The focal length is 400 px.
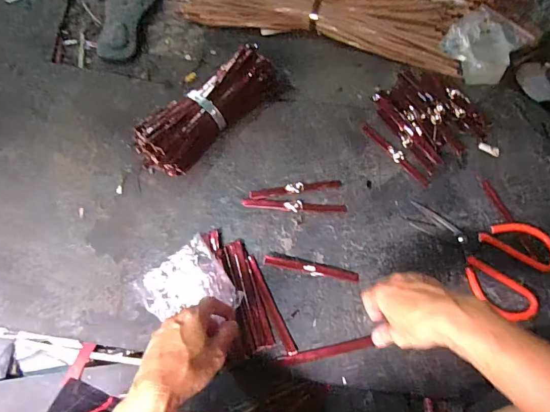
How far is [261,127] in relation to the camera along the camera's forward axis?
26.63 inches

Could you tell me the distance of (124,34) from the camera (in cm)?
78.7

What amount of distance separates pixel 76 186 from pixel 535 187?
2.333 ft

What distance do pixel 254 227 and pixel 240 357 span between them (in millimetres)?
185

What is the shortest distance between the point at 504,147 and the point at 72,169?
27.04 inches

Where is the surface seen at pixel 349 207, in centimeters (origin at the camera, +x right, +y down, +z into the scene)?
(11.6, 0.3, 61.3)

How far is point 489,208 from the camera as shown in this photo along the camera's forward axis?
1.914 ft

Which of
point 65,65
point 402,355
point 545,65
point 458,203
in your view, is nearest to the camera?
point 402,355

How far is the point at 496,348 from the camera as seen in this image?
32.2 cm

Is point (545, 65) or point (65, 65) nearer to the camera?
point (545, 65)

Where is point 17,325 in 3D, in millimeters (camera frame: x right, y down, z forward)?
(-361, 171, 604)

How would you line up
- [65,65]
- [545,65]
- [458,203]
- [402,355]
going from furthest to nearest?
[65,65] → [545,65] → [458,203] → [402,355]

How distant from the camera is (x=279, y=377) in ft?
1.745

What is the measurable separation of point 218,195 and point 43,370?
345 mm

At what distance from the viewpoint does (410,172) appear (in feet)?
2.033

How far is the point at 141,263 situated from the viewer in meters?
0.617

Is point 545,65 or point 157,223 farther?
point 545,65

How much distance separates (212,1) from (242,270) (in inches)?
20.33

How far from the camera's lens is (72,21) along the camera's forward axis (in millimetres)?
832

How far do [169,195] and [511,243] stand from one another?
51.9 cm

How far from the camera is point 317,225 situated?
60.6 cm

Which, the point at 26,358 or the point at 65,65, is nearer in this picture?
the point at 26,358

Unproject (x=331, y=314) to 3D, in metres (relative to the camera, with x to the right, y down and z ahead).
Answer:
(0.081, 0.152, 0.556)
